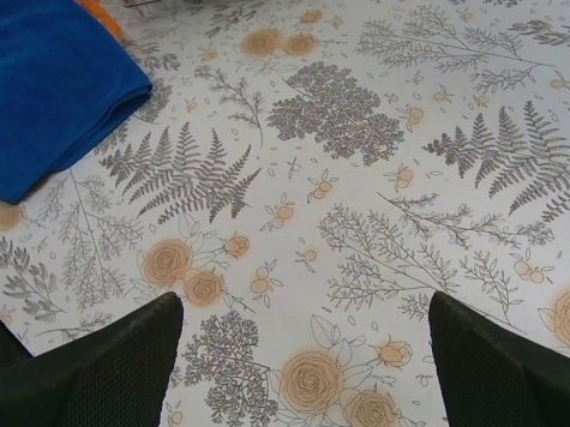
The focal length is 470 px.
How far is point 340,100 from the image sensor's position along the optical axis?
1.324 feet

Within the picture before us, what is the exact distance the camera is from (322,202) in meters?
0.356

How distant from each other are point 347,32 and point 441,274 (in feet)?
0.833

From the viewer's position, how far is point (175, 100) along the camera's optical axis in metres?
0.457

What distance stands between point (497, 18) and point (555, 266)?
0.235 metres

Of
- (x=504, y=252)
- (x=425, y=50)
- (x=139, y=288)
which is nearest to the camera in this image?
(x=504, y=252)

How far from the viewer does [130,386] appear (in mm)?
107

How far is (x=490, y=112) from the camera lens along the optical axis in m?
0.359

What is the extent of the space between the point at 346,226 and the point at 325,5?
251mm

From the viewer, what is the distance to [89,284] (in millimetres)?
372

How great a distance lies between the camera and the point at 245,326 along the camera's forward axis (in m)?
0.320

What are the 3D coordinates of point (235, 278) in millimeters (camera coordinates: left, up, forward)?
(35, -48, 342)

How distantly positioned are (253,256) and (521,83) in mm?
248

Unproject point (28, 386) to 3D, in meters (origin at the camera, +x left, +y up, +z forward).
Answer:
(0.042, -0.028, 0.077)

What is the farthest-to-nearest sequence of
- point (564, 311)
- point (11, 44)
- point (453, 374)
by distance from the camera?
point (11, 44), point (564, 311), point (453, 374)

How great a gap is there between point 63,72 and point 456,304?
421mm

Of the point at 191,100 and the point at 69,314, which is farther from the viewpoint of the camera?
the point at 191,100

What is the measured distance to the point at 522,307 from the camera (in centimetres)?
28.0

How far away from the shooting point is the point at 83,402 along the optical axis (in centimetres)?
8.6

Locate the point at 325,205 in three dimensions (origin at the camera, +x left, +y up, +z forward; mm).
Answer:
(-31, 6, 353)

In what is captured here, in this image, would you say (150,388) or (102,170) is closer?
(150,388)

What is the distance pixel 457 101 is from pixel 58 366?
14.01 inches

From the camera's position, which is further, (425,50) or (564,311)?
(425,50)
